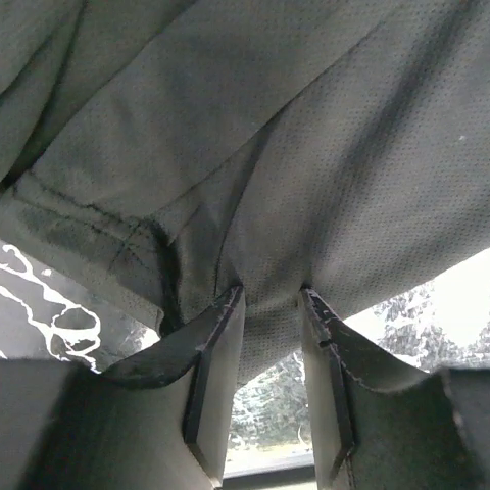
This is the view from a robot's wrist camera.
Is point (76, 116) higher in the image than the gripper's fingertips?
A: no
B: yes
B: yes
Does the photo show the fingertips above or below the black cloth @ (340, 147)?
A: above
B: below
B: below
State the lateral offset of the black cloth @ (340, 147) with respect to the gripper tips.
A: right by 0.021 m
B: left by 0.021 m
A: right by 0.021 m
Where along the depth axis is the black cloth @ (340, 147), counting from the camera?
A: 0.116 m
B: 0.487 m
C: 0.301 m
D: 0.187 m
A: 0.116 m
